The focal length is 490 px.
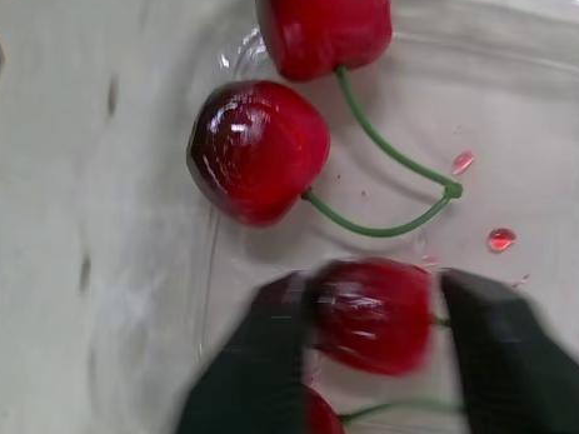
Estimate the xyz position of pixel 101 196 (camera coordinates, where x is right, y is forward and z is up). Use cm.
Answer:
(-4.5, 12.4, 0.5)

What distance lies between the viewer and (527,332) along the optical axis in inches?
2.78

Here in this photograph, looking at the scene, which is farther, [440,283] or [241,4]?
[241,4]

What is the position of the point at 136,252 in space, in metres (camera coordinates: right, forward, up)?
(-0.038, 0.125, -0.009)

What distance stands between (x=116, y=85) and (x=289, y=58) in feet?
0.15

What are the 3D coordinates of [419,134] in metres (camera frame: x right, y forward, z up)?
(0.033, 0.122, 0.021)

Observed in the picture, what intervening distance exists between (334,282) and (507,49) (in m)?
0.08

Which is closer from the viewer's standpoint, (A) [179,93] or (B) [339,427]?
(B) [339,427]

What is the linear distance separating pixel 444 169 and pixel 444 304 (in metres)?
0.04

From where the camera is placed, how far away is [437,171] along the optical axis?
0.12 m

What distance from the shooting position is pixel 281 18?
103 mm

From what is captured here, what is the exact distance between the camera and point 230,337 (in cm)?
7.7

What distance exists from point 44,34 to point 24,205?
0.04 meters

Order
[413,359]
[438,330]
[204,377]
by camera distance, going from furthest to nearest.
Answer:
[438,330], [413,359], [204,377]

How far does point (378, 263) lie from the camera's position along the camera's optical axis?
0.10 meters

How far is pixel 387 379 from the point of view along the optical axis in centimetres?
11.9

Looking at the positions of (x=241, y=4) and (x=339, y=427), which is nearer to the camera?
(x=339, y=427)

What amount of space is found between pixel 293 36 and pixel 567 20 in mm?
72

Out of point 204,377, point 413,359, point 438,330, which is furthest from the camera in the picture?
point 438,330

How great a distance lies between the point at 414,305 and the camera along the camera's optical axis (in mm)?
97

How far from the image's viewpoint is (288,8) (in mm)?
102

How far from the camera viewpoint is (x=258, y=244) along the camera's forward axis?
0.406 feet

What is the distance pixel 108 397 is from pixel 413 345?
78mm
